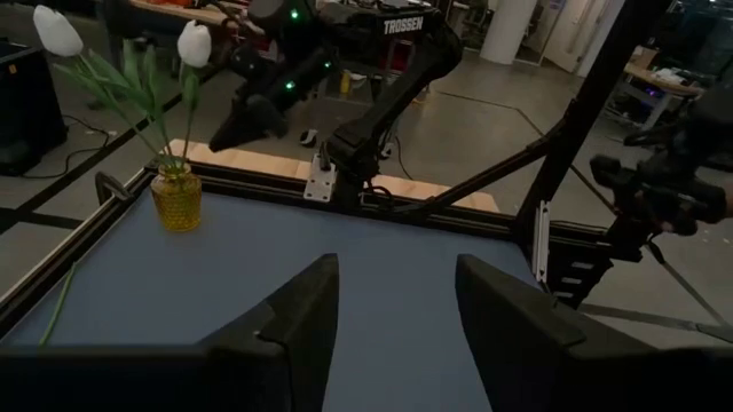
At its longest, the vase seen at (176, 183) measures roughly 10.2 cm.
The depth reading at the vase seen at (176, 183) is 55.9 cm.
